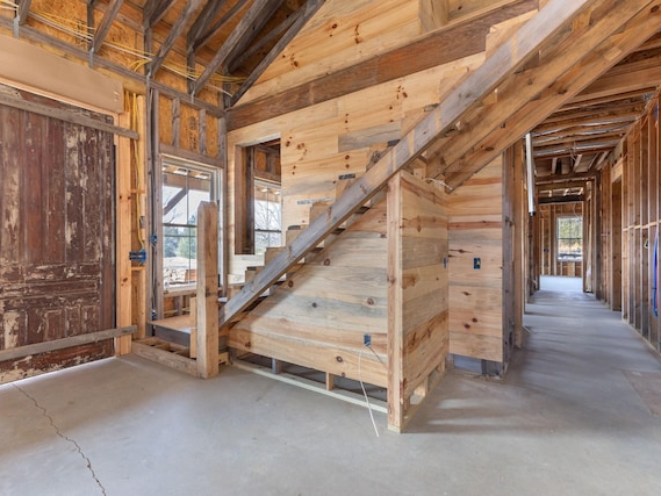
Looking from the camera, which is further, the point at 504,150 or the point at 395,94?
the point at 395,94

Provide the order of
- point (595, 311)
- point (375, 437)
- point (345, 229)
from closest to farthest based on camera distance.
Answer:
1. point (375, 437)
2. point (345, 229)
3. point (595, 311)

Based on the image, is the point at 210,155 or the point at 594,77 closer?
the point at 594,77

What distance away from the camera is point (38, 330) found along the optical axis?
10.3ft

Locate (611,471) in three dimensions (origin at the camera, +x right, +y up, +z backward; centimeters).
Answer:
(153, -121, -182)

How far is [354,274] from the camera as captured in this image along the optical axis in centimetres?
259

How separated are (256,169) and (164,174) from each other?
66.0 inches

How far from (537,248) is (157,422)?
438 inches

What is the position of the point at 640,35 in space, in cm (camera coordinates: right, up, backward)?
(199, 136, -215)

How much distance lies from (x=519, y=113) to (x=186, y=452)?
11.3 ft

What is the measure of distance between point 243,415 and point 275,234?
4.23 metres

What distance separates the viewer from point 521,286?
4638 millimetres

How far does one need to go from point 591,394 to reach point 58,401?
4.35 m

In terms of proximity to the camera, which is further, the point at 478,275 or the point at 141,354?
the point at 141,354

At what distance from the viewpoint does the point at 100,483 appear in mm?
1689

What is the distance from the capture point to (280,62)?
442 centimetres

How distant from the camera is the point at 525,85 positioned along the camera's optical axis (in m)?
2.22

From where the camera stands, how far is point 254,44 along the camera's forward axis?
5.00m

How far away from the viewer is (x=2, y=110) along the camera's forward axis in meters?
2.94

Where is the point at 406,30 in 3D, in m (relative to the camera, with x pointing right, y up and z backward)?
(0.78, 2.26, -3.43)

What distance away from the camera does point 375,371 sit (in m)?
2.49

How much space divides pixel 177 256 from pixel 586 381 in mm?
4807

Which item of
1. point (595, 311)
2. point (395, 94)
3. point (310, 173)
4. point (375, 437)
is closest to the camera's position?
point (375, 437)
